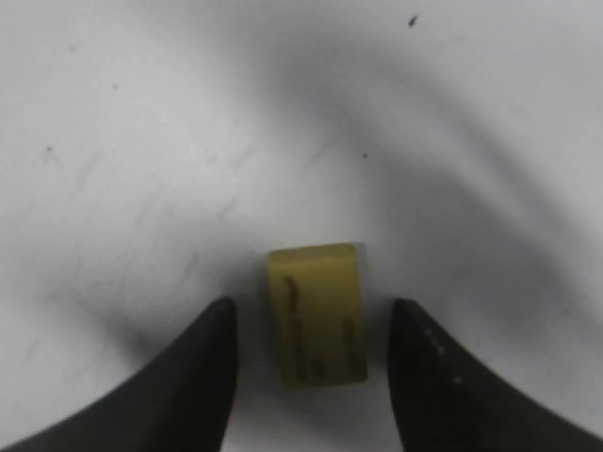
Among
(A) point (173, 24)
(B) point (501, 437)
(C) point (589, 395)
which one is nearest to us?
(B) point (501, 437)

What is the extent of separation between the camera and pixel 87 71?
10.4 cm

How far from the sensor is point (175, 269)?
11.5cm

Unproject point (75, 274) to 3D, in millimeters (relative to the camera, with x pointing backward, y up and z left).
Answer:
(-114, -16, 55)

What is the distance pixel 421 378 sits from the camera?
9.3cm

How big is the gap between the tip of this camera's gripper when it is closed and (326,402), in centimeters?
1.7

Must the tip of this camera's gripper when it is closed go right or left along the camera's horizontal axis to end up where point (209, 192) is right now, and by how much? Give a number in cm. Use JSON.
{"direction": "left", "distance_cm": 2.5}

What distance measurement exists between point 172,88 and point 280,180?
0.104ft

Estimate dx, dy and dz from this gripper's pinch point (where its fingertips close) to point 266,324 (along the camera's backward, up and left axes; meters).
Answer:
(0.002, 0.006, 0.012)

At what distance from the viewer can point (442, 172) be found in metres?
0.111

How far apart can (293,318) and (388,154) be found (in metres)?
0.044

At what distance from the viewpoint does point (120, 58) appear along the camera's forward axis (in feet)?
0.339

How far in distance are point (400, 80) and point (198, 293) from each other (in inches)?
2.78

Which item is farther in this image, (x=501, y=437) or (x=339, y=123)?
(x=339, y=123)

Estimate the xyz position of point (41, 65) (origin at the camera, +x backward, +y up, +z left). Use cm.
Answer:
(-10.3, 3.2, 5.7)

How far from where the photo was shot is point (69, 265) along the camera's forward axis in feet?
0.373

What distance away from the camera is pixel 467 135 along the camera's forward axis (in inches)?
4.30

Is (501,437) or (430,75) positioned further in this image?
(430,75)

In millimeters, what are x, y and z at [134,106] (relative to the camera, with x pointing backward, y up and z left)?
(-106, 23, 38)

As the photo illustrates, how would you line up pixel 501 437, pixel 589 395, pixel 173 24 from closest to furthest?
pixel 501 437 → pixel 173 24 → pixel 589 395

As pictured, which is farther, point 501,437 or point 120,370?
point 120,370

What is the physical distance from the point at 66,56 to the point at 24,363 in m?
0.077

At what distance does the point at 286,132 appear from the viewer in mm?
108

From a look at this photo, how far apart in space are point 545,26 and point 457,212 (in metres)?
0.046

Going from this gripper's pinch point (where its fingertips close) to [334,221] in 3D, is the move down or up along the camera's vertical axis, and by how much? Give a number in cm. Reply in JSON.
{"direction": "up", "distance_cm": 3.2}

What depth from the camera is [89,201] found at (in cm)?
11.0
